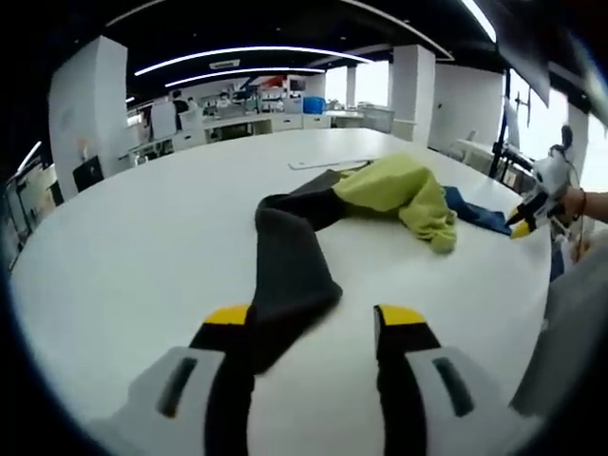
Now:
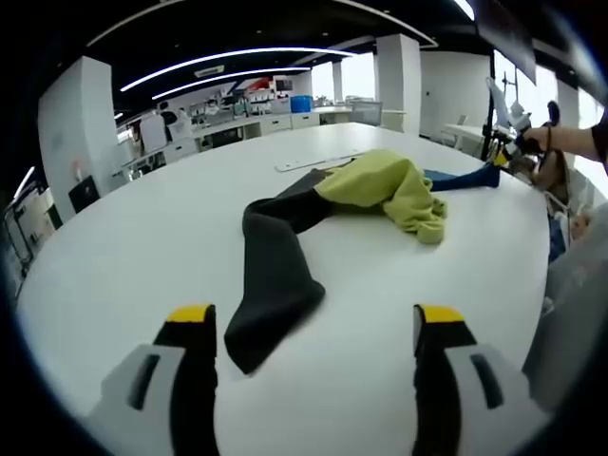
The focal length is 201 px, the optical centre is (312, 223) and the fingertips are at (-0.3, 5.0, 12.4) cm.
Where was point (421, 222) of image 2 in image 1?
[437, 230]
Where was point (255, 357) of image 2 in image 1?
[268, 356]
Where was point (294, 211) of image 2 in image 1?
[309, 209]
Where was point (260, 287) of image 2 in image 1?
[274, 284]
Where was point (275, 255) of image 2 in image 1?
[291, 252]
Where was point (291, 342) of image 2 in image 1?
[305, 342]
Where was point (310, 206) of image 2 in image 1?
[324, 206]
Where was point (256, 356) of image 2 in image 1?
[270, 355]
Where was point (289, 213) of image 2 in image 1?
[303, 211]
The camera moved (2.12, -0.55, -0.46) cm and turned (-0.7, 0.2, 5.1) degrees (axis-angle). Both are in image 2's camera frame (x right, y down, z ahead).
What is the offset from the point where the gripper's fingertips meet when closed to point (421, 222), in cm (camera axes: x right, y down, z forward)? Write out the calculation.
Same point in image 1: (437, 230)
Lens distortion: too large to triangulate
Depth by eye ≈ 24.6 cm
Right of the camera ≈ 14.9 cm
Down from the camera ≈ -0.1 cm
Offset = (right, down, depth) - fingertips = (14.9, -0.1, 24.6) - (-0.3, 5.0, 12.4) = (15.2, -5.1, 12.2) cm
Between the fingers? no
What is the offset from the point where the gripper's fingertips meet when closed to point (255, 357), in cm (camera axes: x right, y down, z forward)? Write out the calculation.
Same point in image 1: (268, 356)
Lens distortion: too large to triangulate
Depth by eye ≈ 13.4 cm
Right of the camera ≈ -4.7 cm
Down from the camera ≈ 11.1 cm
Offset = (right, down, depth) - fingertips = (-4.7, 11.1, 13.4) - (-0.3, 5.0, 12.4) = (-4.4, 6.1, 1.0) cm
Between the fingers? no
